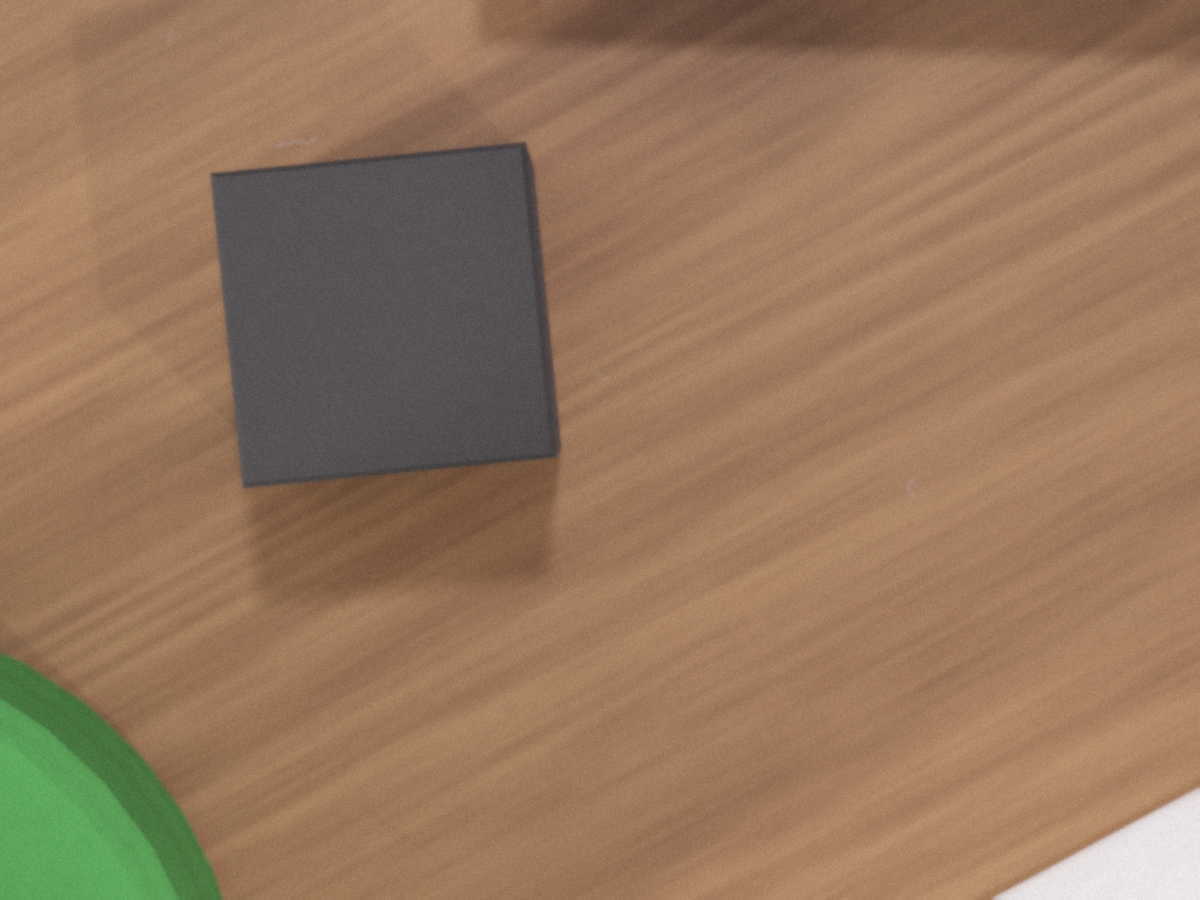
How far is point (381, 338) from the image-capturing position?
1.123ft

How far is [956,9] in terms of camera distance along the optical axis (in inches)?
15.14

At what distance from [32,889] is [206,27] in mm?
133

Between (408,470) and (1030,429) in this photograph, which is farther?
(1030,429)

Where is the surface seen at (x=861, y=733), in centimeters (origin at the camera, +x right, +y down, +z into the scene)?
(4.1, 4.4, 38.9)

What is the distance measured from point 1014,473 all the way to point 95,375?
144 millimetres

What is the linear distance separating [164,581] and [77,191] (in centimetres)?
6.2

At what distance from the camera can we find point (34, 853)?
354 mm

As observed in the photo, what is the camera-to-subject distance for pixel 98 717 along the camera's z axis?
383mm

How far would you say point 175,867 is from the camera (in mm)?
365

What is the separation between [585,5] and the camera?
384 millimetres

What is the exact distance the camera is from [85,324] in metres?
0.386

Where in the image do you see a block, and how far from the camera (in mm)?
(386, 314), 342 mm

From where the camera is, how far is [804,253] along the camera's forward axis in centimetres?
38.6

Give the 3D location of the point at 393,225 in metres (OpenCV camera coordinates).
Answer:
(-0.028, -0.031, 0.342)

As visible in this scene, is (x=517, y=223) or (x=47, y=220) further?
(x=47, y=220)
